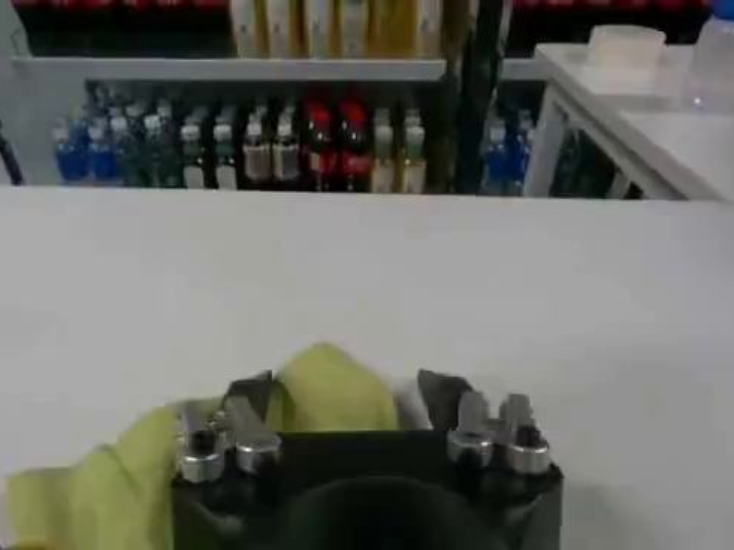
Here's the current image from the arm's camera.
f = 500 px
[request] What's the range from the camera to the surface at 470,187? Round it.
[reply] roughly 107 centimeters
[request] What's the range from the camera to the surface at 332,206? Round it.
[reply] roughly 37 centimeters
[request] What's the range from the camera to the surface at 585,493? Round it.
[reply] roughly 19 centimeters
[request] What's the range from the camera to the surface at 293,142? Round it.
[reply] roughly 110 centimeters
[request] What's the range from the camera to the surface at 652,112? Round it.
[reply] roughly 59 centimeters
